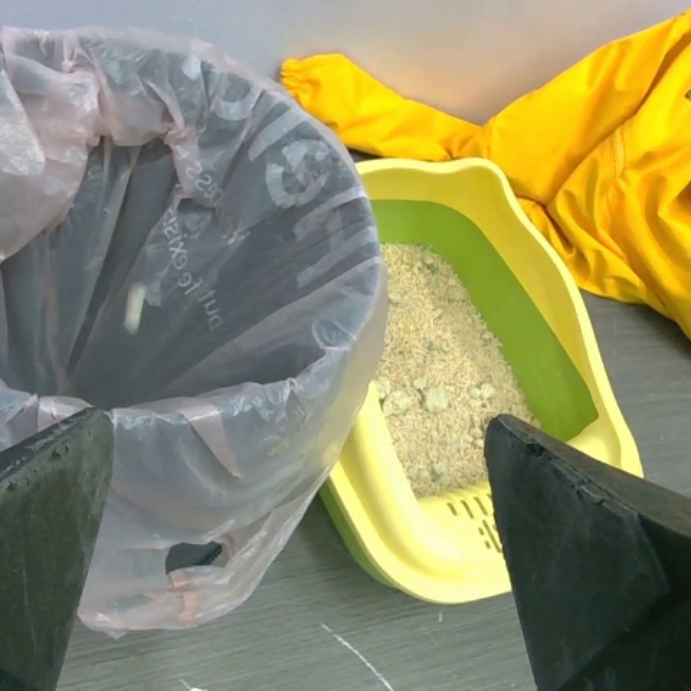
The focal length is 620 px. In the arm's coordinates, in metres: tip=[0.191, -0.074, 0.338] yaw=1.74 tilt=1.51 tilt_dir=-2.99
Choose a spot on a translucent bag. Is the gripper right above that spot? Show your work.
Translucent bag: pixel (9, 157)
Spot straight below the gripper: (169, 625)
Gap right in the picture: about -0.111 m
Gap up in the picture: about 0.155 m
Picture right, in the arm's axes = (cos(yaw), sin(yaw)) = (cos(1.74), sin(1.74)) = (-0.168, 0.986)
Picture up, in the arm's axes = (-sin(yaw), cos(yaw)) = (-0.986, -0.168)
Move = gap right * picture right + gap up * picture up = -0.111 * (-0.168, 0.986) + 0.155 * (-0.986, -0.168) = (-0.134, -0.135) m
New position = tip + move = (0.191, -0.074) + (-0.134, -0.135) = (0.057, -0.209) m
Length of the move = sqrt((-0.134)^2 + (-0.135)^2) = 0.190 m
Lined up (within 0.02 m)? 0.190 >= 0.02, so no
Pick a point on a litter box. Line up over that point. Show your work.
Litter box: pixel (423, 546)
Spot straight below the gripper: (169, 625)
Gap right in the picture: about 0.154 m
Gap up in the picture: about 0.059 m
Picture right, in the arm's axes = (cos(yaw), sin(yaw)) = (cos(1.74), sin(1.74)) = (-0.168, 0.986)
Picture up, in the arm's axes = (-sin(yaw), cos(yaw)) = (-0.986, -0.168)
Move = gap right * picture right + gap up * picture up = 0.154 * (-0.168, 0.986) + 0.059 * (-0.986, -0.168) = (-0.084, 0.142) m
New position = tip + move = (0.191, -0.074) + (-0.084, 0.142) = (0.107, 0.068) m
Length of the move = sqrt((-0.084)^2 + 0.142^2) = 0.165 m
Already lined up (within 0.02 m)? 0.165 >= 0.02, so no
